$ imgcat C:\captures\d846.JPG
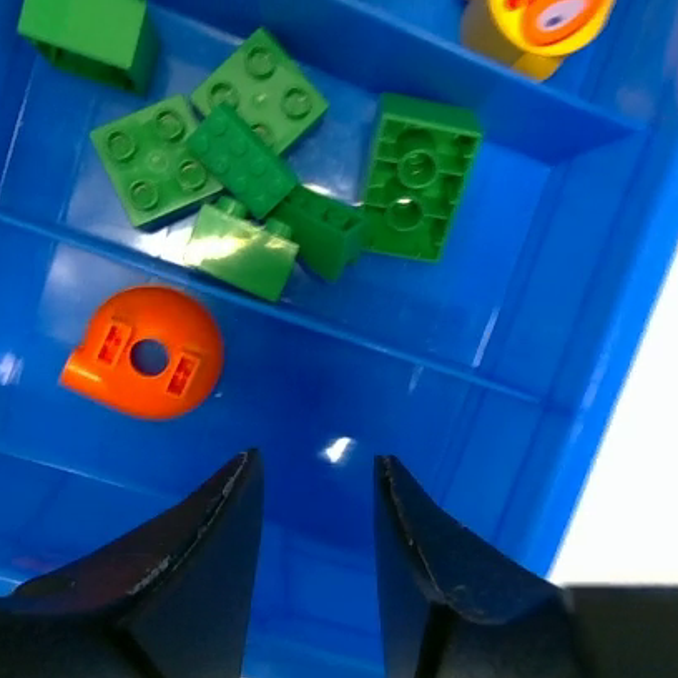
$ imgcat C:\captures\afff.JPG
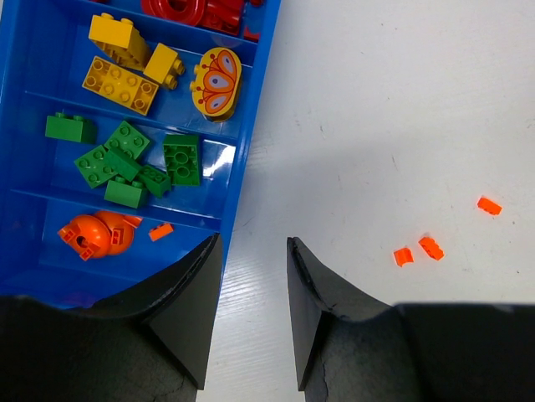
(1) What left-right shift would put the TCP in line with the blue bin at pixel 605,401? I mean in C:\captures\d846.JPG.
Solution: Right: 7.5 centimeters.
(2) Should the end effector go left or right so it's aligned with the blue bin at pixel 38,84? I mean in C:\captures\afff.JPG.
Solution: Left.
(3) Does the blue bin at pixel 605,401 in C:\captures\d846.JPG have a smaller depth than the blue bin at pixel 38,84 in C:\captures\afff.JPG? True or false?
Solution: True.
